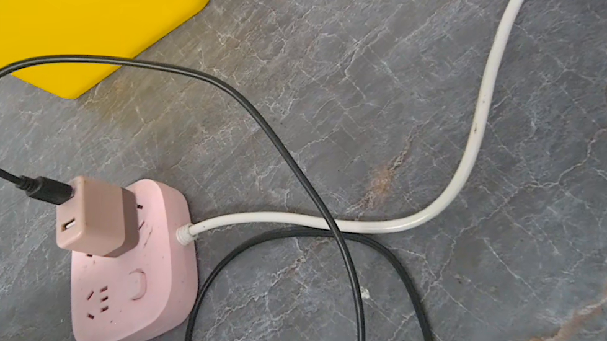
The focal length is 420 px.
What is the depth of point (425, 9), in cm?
25.8
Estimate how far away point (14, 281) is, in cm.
40.7
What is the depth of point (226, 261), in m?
0.277
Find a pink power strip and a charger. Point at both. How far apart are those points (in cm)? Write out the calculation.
Pink power strip: at (137, 294), depth ≈ 26.8 cm
Charger: at (94, 216), depth ≈ 26.2 cm
Offset in the image plane ≈ 5.3 cm
Depth offset = 26.8 − 26.2 = 0.6 cm
Total distance = √(offset in the image plane² + depth offset²) = √(5.3² + 0.6²) = 5.3 cm
